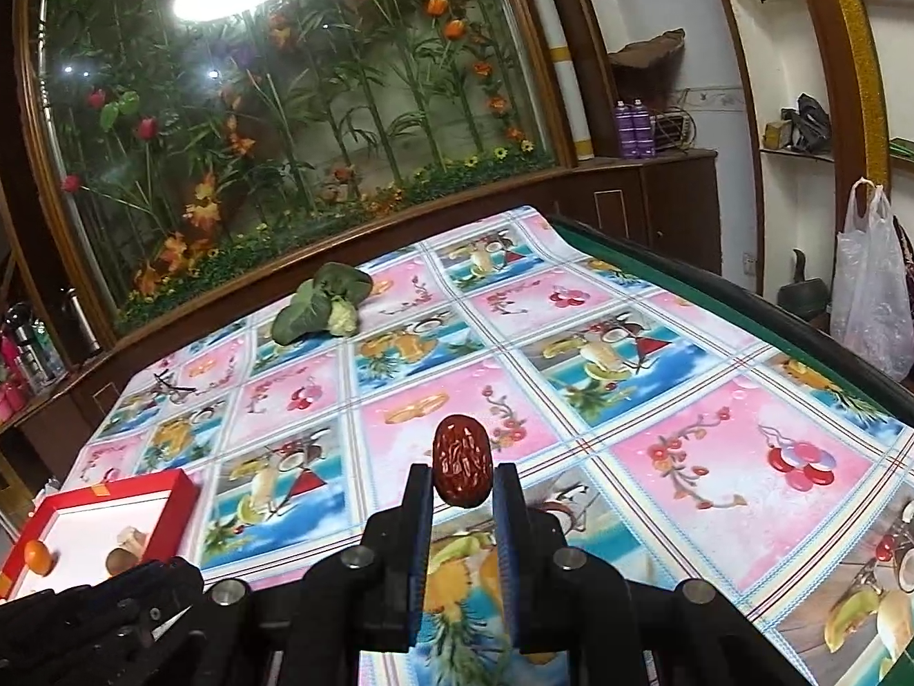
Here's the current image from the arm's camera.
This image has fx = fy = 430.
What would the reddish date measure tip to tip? 27 mm
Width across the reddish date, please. 16 mm
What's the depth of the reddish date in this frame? 118 mm
